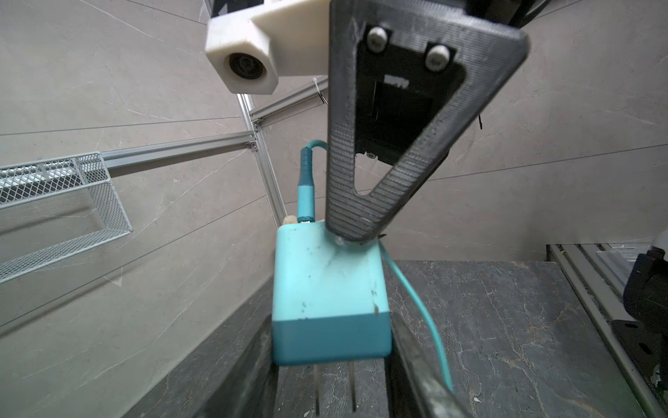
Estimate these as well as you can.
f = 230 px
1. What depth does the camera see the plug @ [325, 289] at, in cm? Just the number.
8.1
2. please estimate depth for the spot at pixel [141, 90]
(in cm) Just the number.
52.3
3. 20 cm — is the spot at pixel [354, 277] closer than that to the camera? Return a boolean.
True
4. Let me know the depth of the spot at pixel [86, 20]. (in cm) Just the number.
45.3
